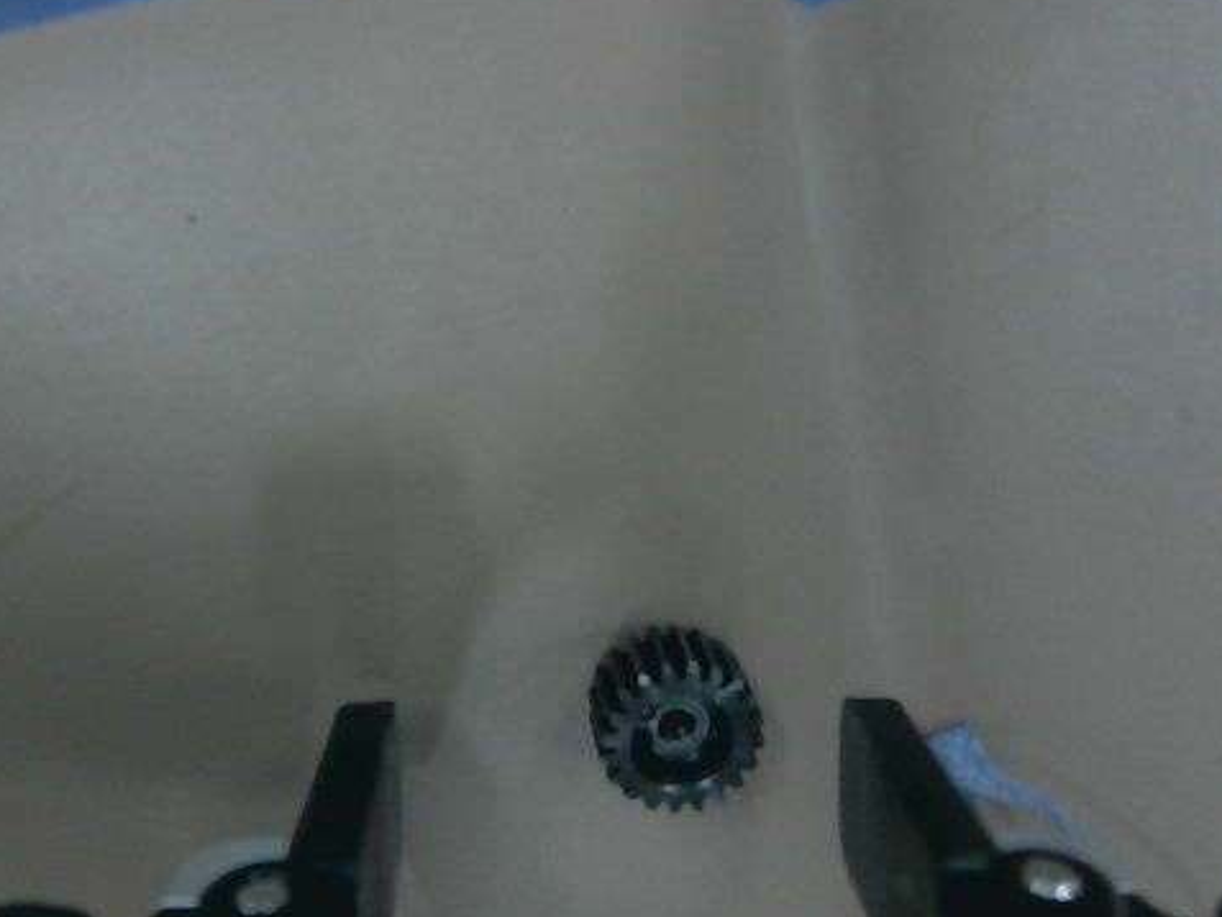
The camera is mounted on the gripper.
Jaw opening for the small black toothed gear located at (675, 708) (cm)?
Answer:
2
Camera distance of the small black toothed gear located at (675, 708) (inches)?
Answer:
6
